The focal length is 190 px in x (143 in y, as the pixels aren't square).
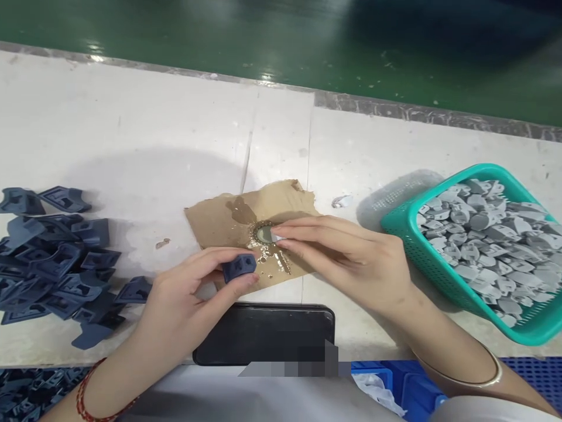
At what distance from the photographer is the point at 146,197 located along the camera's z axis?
0.577 ft

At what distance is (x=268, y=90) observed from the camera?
0.804 ft

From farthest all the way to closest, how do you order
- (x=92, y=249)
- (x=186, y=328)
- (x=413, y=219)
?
(x=413, y=219), (x=92, y=249), (x=186, y=328)

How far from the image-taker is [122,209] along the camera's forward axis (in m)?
0.167

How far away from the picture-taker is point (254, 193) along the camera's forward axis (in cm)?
21.2

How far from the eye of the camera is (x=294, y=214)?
0.740 feet

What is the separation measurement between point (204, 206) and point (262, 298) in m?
0.149

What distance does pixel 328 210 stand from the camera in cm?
24.5

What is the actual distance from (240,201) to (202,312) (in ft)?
0.461

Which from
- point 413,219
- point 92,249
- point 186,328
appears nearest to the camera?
point 186,328

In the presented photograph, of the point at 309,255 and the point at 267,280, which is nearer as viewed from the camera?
the point at 309,255

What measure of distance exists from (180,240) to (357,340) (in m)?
0.250

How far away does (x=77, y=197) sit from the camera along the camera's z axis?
147 millimetres

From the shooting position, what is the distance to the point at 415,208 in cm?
21.5

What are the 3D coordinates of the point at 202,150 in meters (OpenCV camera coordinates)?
(-0.092, -0.094, 0.205)

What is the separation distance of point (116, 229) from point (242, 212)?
0.448ft

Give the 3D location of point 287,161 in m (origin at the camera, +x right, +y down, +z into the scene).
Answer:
(0.007, -0.081, 0.240)

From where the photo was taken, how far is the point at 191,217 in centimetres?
18.7

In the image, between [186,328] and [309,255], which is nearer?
[186,328]

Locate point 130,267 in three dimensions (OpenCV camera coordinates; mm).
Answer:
(-154, 78, 160)

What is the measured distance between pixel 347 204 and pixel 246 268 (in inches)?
6.29

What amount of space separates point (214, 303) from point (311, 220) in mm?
120
